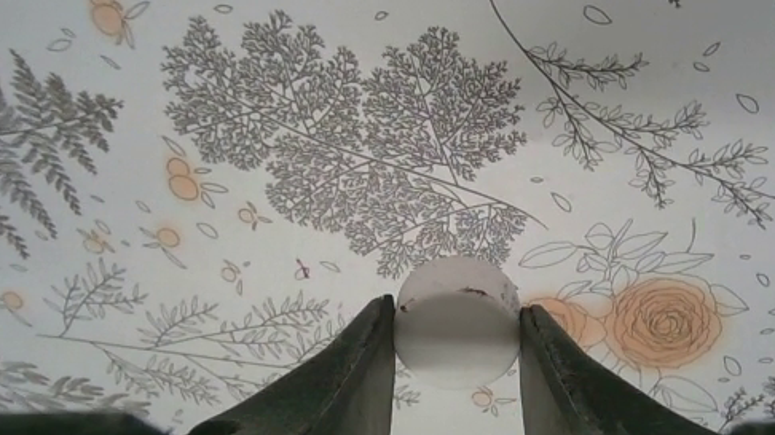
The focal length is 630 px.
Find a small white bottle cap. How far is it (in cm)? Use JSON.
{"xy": [456, 308], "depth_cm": 13.4}
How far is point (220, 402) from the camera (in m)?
0.27
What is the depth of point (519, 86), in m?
0.19
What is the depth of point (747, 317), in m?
0.22
